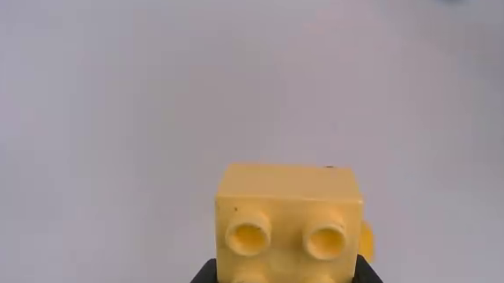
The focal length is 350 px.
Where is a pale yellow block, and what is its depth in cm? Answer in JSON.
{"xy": [288, 220], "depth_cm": 7.8}
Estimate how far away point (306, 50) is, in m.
0.337
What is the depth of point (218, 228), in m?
0.079
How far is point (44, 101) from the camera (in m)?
0.247
